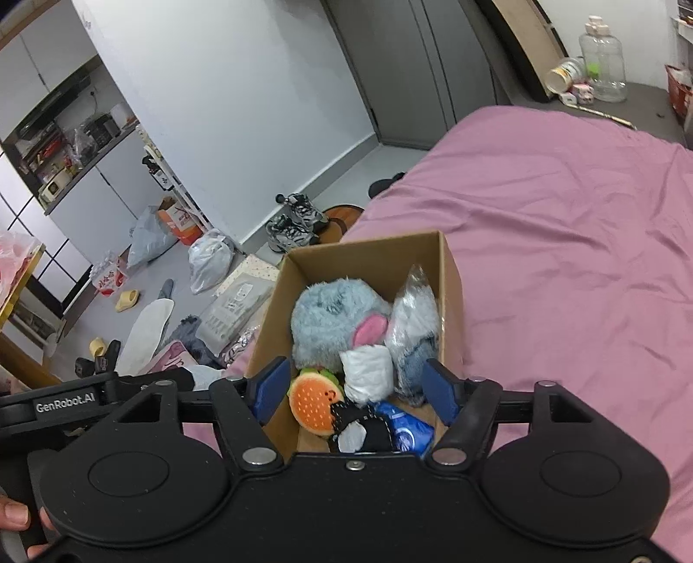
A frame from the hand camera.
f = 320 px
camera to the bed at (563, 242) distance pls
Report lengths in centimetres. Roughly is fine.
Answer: 31 centimeters.
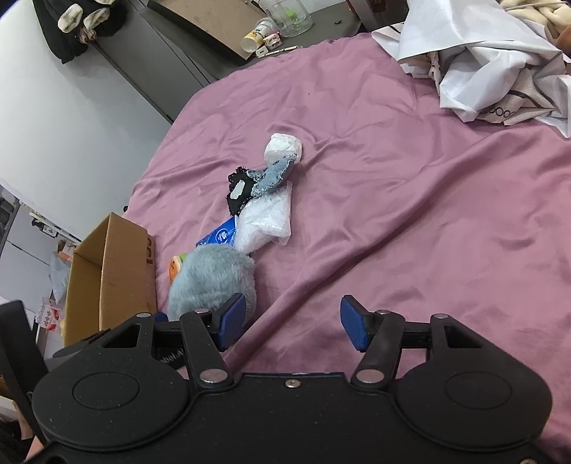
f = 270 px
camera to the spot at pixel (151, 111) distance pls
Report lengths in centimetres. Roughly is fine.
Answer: 141 centimeters.
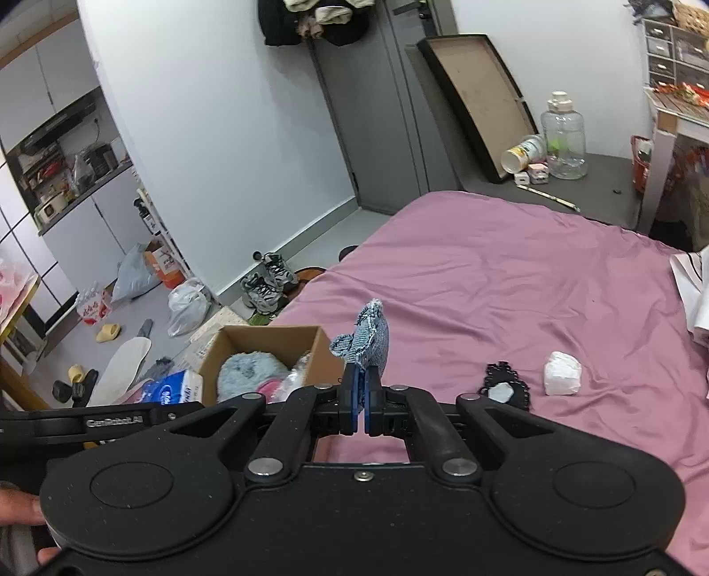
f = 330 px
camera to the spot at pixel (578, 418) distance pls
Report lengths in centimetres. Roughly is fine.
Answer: 27 centimeters.
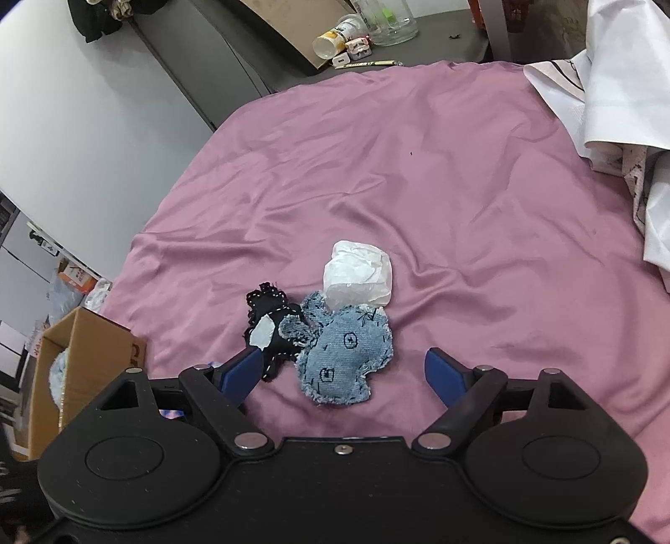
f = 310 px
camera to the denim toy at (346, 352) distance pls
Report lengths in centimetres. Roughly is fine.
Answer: 17 centimeters.
